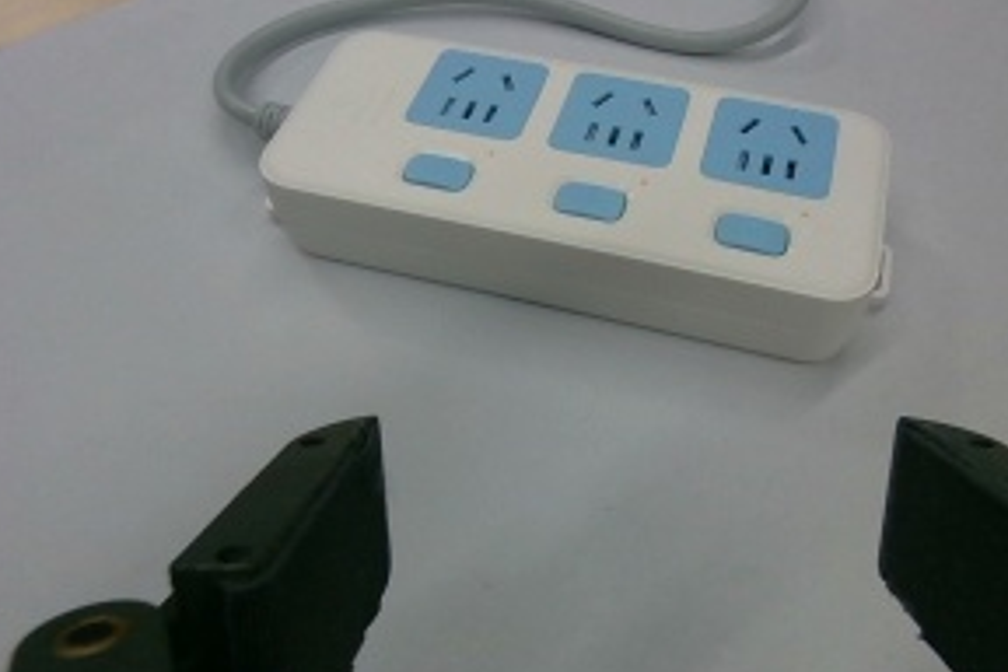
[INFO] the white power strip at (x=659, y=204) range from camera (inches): 7.7
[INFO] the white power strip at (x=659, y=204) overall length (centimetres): 16.7
